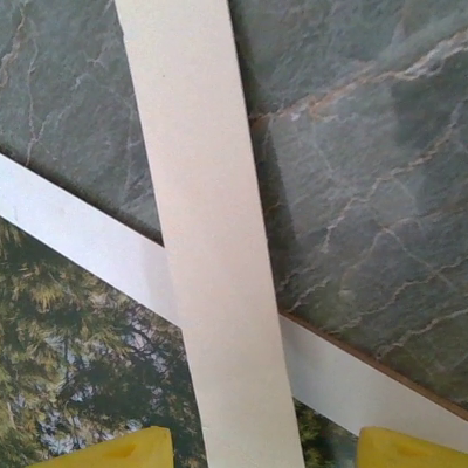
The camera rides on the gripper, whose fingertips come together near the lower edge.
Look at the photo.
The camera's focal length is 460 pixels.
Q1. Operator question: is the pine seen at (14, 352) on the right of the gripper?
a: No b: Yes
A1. a

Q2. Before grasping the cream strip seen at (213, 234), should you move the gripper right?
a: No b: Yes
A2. a

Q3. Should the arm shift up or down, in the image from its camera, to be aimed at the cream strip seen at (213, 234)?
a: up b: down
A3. a

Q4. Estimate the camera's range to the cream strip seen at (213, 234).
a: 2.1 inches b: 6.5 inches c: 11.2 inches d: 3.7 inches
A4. d

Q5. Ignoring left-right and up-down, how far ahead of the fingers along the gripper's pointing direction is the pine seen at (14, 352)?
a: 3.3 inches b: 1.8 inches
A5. b

